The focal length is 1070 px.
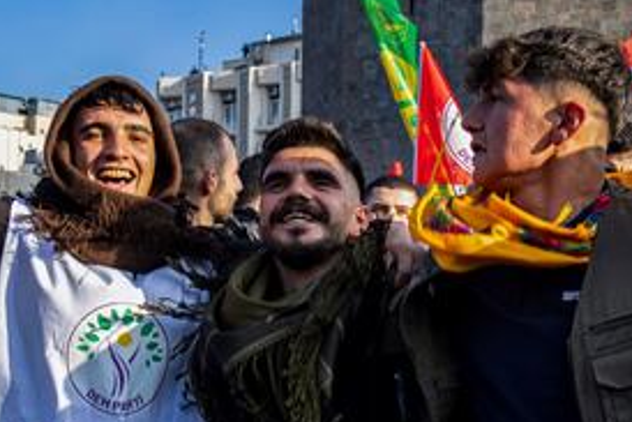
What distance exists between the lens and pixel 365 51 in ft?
73.3

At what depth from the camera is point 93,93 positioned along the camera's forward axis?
119 inches

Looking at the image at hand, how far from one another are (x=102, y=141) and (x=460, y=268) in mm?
1222

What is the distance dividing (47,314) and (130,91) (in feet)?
2.31

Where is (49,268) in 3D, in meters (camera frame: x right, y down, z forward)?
(-0.66, 0.15, 2.73)

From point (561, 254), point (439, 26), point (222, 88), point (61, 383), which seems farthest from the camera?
point (222, 88)

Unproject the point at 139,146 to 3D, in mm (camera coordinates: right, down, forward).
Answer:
(-486, -178, 3050)

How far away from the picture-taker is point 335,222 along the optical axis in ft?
9.03

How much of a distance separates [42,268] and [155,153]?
55 cm

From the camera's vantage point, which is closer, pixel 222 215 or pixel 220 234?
pixel 220 234

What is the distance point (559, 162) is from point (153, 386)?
3.67ft

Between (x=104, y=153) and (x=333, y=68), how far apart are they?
20.5 m

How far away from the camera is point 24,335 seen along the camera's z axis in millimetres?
2708

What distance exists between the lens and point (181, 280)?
2844 mm

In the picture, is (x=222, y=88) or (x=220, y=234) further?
(x=222, y=88)

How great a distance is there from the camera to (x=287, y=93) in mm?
53168

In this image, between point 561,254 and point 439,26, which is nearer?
point 561,254

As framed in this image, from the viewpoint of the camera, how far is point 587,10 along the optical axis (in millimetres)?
20466

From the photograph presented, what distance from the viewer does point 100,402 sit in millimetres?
2595

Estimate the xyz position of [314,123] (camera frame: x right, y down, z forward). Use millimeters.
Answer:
(-1, -231, 2855)

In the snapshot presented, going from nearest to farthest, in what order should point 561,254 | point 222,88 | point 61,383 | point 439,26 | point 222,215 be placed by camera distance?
point 561,254
point 61,383
point 222,215
point 439,26
point 222,88

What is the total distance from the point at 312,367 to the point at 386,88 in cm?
1979

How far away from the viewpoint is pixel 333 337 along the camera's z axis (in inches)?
95.3
